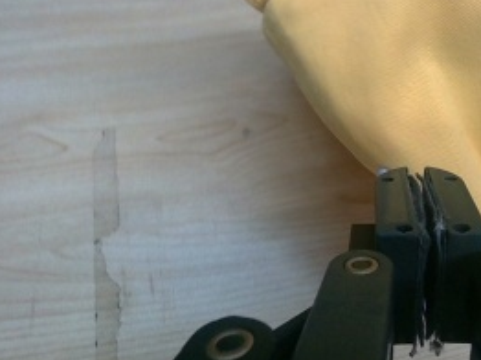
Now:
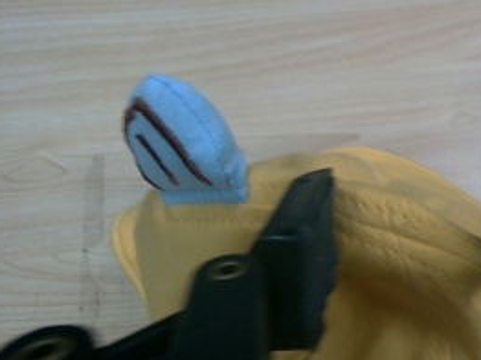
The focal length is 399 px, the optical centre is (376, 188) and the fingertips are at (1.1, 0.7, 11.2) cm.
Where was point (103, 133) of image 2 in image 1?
[112, 104]
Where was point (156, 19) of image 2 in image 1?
out of view
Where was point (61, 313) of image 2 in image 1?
[69, 324]
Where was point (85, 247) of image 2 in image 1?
[97, 237]
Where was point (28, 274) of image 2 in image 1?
[21, 276]
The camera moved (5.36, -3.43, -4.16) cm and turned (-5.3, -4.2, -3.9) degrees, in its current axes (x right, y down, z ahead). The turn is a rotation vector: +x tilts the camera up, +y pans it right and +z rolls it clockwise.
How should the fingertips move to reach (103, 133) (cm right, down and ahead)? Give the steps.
Same point in image 1: (112, 104)
Lens distortion: small
With the camera's turn undone = (112, 104) rotated by (5.3, 4.2, 3.9) degrees = (153, 53)
Parallax in y = 53 - 133 = -80 px
Pixels from centre = 53 - 188 = -135 px
Depth = (focal length * move down - pixels from centre * move ahead) / parallax = (399 * (-3.43) - (-135) * (-4.16)) / (-80) = (-1368.57 - 561.6) / (-80) = -1930.17 / (-80) = 24.1 cm
Right of the camera ~ -16.7 cm
Down from the camera ~ -3.4 cm
Offset = (right, down, depth) - fingertips = (-16.7, -3.4, 24.1) - (1.1, 0.7, 11.2) = (-17.8, -4.1, 12.9) cm
Between the fingers? no
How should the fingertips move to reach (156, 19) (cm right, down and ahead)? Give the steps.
Same point in image 1: out of view, so can't triangulate
Estimated depth ~ 27.5 cm
Right of the camera ~ -15.3 cm
Down from the camera ~ -11.8 cm
Offset = (right, down, depth) - fingertips = (-15.3, -11.8, 27.5) - (1.1, 0.7, 11.2) = (-16.4, -12.5, 16.3) cm
Between the fingers? no
